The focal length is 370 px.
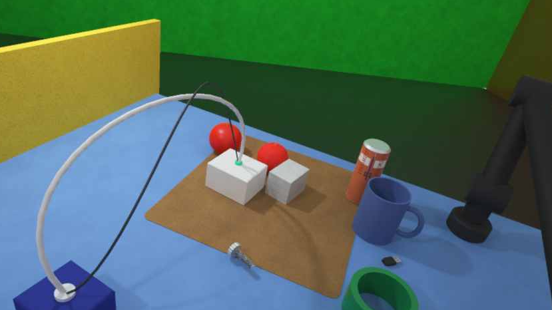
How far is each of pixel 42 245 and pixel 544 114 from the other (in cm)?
76.1

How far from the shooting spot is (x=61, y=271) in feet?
1.477

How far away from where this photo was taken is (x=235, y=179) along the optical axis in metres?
0.681

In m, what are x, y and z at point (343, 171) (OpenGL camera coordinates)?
(0.159, -0.040, -0.870)

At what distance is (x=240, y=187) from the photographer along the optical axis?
0.684 meters

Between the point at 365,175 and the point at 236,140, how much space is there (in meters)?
0.284

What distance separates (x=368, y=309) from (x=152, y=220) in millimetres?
369

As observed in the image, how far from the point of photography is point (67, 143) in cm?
76.7

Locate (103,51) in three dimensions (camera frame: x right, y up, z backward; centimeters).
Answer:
(-38.5, 23.1, -81.5)

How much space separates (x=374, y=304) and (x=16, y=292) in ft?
1.625

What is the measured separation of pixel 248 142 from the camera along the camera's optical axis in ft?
2.972

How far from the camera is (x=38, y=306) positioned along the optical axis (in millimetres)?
407

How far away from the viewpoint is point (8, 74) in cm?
63.2

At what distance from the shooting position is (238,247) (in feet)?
1.907

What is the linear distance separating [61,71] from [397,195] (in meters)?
0.700

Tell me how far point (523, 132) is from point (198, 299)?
0.627 metres

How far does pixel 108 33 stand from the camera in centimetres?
80.9

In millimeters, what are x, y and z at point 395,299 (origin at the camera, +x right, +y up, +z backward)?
(178, -216, -556)
